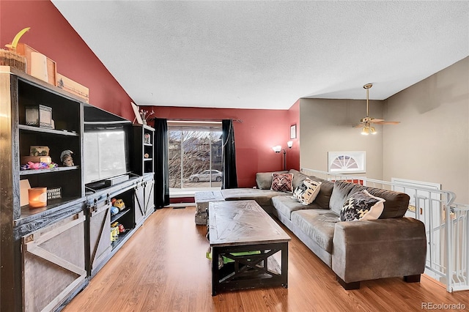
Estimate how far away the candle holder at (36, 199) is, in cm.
164.1
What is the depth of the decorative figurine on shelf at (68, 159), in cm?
195.8
